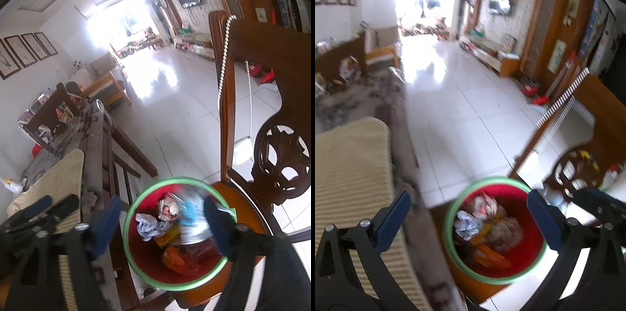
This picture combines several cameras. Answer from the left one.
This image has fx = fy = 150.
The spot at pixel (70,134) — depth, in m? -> 0.588 m
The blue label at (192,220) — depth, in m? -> 0.319 m
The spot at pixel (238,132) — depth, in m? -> 1.086 m
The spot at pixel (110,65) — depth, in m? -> 2.780 m
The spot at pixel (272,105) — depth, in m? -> 1.060 m
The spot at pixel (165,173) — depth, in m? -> 1.175 m
